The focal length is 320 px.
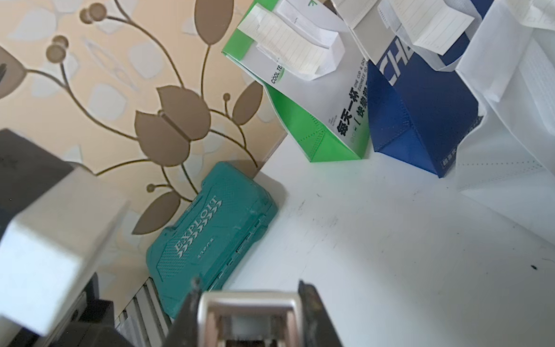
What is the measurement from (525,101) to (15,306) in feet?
1.028

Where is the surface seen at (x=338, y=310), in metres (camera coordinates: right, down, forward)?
(0.074, 0.158, 0.439)

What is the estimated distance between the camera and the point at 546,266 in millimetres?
354

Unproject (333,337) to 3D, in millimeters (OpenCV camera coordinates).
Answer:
(10, 30, 69)

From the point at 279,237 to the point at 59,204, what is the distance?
473 millimetres

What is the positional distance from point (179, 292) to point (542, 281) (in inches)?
18.02

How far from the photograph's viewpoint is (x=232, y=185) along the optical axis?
0.597 metres

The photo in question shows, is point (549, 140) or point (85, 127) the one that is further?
point (85, 127)

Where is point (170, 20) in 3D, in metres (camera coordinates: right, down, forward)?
(-0.197, -0.263, 0.539)

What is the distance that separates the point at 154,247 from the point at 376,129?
1.522 ft

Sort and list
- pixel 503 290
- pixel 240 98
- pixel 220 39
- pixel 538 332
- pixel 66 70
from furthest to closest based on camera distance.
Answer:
pixel 240 98 → pixel 220 39 → pixel 66 70 → pixel 503 290 → pixel 538 332

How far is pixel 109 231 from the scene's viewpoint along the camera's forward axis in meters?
0.097

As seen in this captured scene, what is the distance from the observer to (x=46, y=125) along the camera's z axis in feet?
1.583

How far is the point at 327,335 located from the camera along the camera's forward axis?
0.069 m

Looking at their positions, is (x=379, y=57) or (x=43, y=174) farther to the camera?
(x=379, y=57)

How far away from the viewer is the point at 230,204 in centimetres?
57.3

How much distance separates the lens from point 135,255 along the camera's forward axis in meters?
0.642

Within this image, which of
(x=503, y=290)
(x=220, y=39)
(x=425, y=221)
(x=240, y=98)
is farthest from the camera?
(x=240, y=98)

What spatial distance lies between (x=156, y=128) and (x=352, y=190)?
37.0 centimetres

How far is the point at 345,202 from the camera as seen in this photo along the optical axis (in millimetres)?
516

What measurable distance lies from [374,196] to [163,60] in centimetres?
42.4

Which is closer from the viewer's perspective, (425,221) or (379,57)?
(379,57)

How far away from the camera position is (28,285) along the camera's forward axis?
0.274 ft
